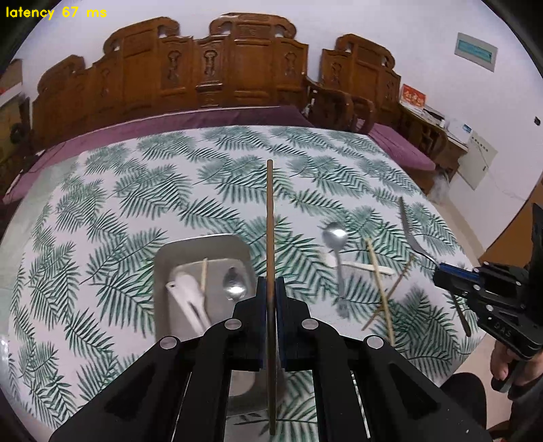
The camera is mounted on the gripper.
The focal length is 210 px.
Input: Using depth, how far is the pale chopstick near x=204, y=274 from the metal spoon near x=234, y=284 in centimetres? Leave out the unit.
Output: 5.1
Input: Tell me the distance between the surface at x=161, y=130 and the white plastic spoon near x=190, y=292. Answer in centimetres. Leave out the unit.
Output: 92.1
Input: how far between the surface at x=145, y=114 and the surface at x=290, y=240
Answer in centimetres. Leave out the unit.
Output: 123.1
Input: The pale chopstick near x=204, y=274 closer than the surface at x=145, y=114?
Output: Yep
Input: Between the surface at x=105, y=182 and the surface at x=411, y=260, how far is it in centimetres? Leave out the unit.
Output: 70.5
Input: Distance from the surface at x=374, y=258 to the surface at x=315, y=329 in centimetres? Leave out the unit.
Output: 29.5
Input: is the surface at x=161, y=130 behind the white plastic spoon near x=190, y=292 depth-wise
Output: Yep
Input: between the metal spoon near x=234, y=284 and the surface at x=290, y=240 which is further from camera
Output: surface at x=290, y=240
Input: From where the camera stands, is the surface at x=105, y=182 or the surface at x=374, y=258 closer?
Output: surface at x=374, y=258
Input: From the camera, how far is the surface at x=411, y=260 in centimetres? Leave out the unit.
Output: 33.7
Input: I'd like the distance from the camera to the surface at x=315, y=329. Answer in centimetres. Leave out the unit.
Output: 7.5
